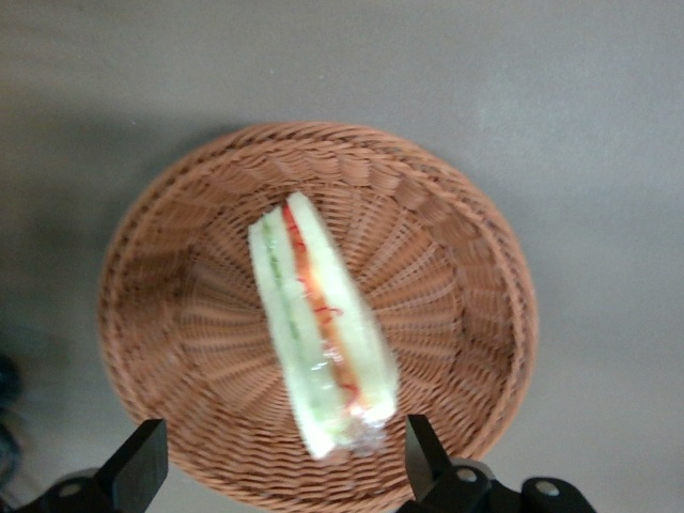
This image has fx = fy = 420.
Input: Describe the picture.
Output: A wrapped sandwich lies in a round brown wicker basket on a plain grey surface, with black gripper fingers at the bottom edge.
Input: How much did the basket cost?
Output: I can't tell the basket's price from a photo.
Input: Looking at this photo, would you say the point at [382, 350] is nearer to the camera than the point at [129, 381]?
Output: yes
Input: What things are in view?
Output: A wrapped sandwich, a wicker basket, black gripper fingers and dark objects at the left edge.
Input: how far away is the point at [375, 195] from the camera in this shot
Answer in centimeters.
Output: 28.7 cm
